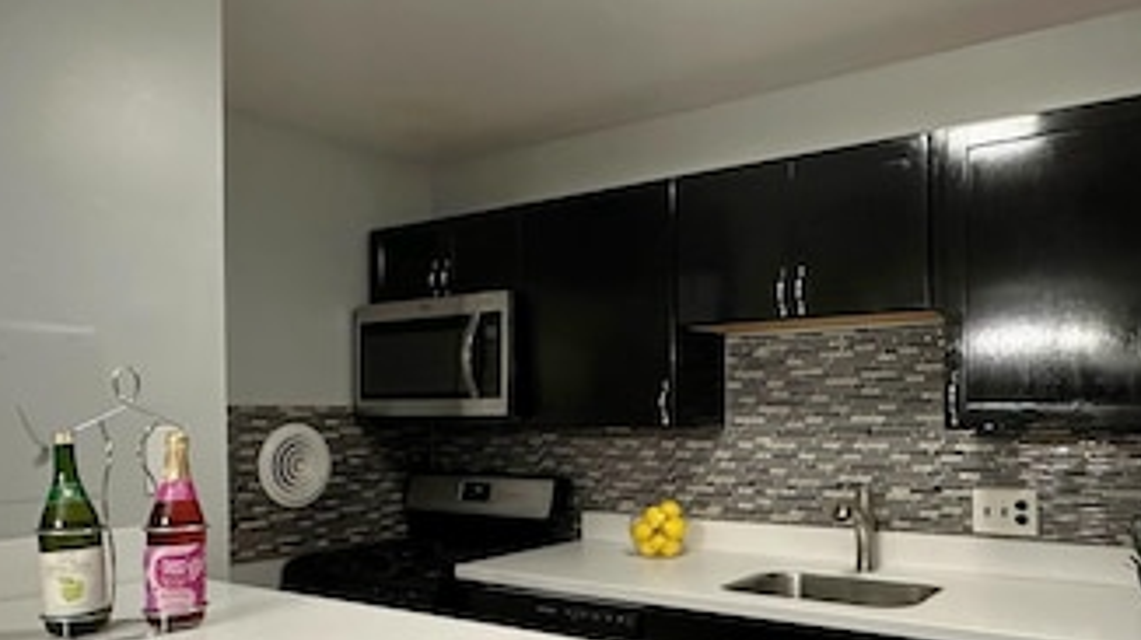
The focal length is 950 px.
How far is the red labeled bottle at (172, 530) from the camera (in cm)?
123.3
